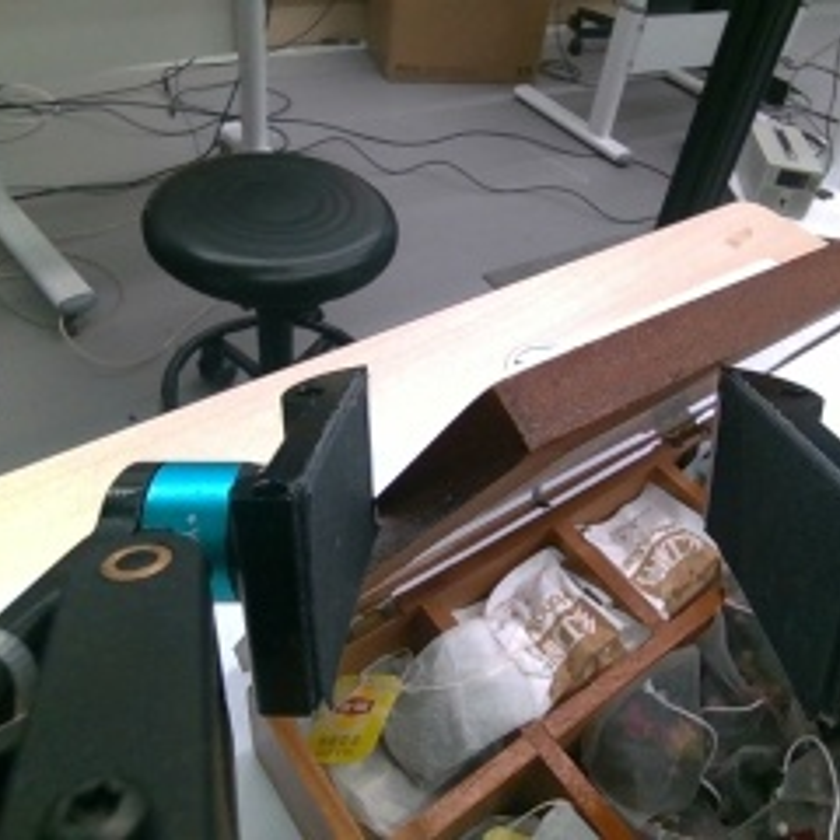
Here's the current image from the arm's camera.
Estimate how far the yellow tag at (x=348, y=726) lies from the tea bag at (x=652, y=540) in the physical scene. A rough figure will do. around 137 mm
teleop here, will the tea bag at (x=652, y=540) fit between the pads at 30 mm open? nope
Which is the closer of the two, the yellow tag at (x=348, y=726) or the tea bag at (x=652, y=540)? the yellow tag
